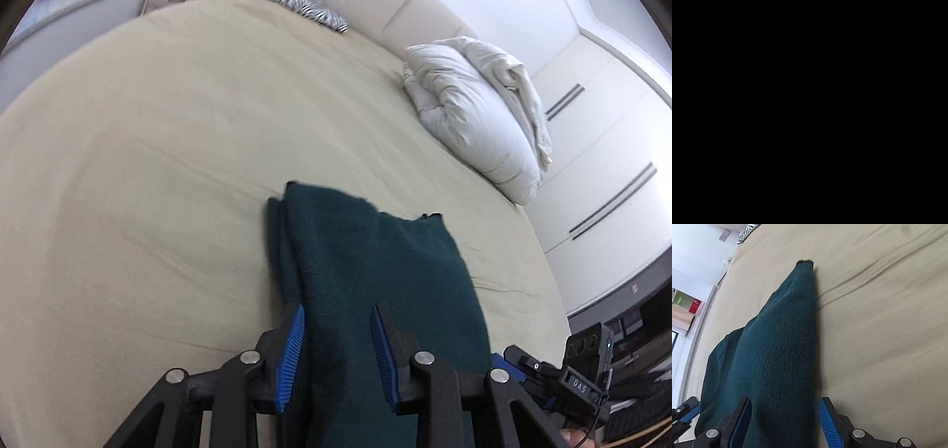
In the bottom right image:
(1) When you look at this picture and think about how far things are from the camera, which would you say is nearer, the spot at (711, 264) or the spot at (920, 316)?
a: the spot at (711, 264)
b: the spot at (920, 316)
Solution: b
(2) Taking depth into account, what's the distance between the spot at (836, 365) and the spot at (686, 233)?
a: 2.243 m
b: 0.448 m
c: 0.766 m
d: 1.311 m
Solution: a
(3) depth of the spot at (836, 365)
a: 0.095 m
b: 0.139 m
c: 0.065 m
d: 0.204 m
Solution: b
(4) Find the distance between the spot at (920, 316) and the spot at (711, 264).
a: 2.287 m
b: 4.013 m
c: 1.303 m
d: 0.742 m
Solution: a
